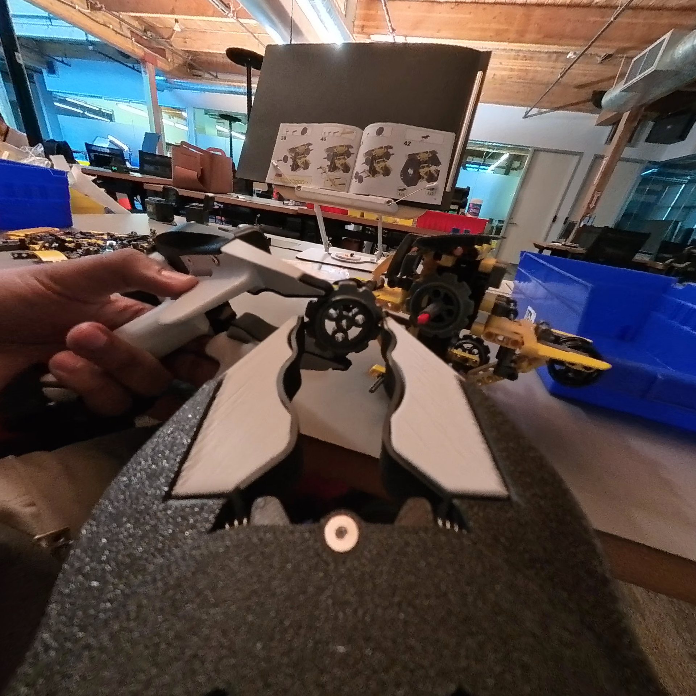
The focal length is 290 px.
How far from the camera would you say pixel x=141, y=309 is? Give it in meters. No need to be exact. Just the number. 0.18
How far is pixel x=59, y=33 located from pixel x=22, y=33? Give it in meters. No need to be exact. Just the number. 0.53
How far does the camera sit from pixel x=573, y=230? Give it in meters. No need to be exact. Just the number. 4.91
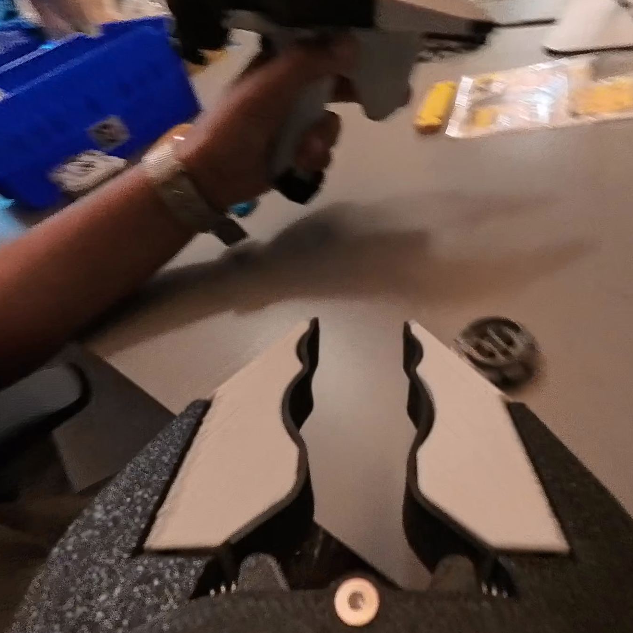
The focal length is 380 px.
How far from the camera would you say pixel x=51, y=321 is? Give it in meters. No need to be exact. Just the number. 0.31
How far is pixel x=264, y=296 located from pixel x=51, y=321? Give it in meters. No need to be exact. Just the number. 0.16
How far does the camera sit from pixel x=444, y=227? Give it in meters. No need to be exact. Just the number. 0.27
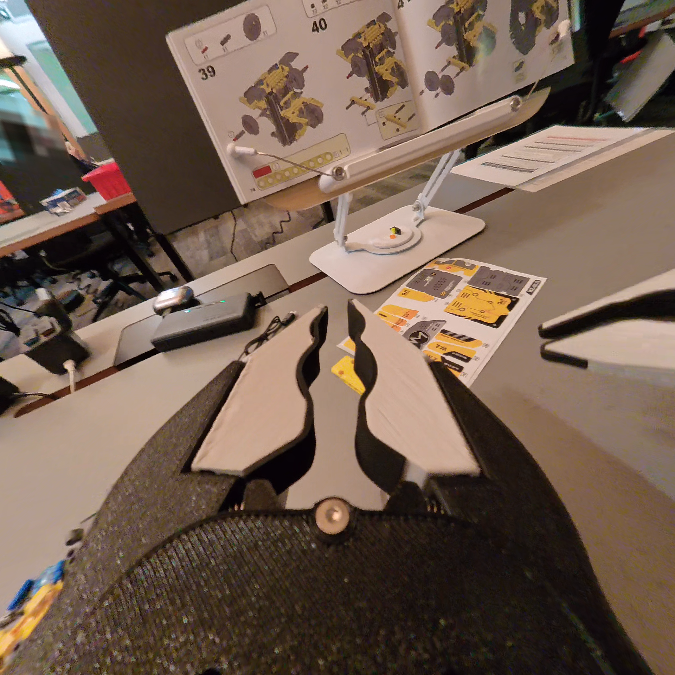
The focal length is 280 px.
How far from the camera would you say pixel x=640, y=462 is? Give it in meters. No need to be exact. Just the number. 0.17
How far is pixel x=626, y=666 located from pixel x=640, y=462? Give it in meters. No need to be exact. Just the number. 0.19
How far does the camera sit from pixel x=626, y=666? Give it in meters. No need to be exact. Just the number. 0.04
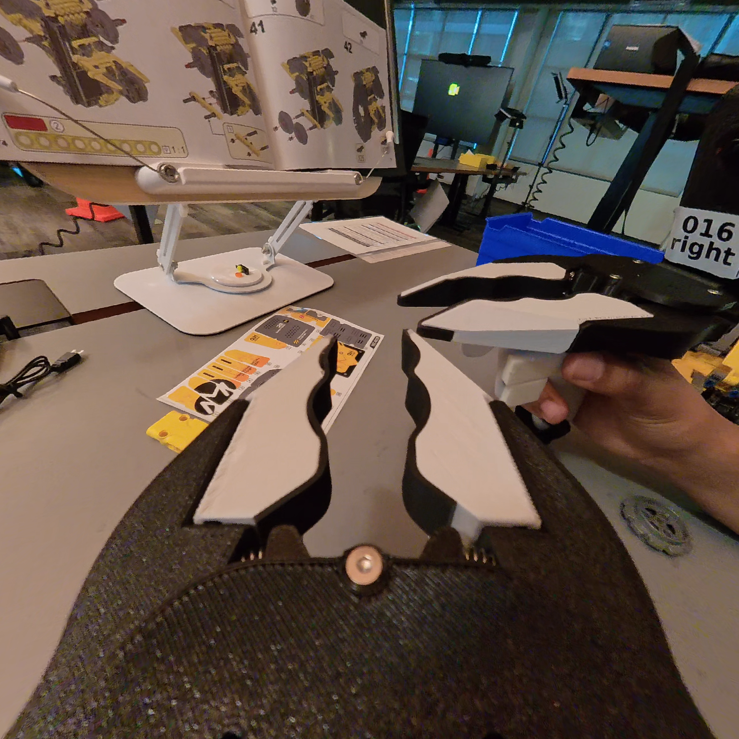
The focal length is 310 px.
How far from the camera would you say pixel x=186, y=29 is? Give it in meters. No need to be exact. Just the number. 0.21
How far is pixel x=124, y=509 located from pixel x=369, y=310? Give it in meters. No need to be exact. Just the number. 0.31
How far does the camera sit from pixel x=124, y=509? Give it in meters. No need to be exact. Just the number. 0.18
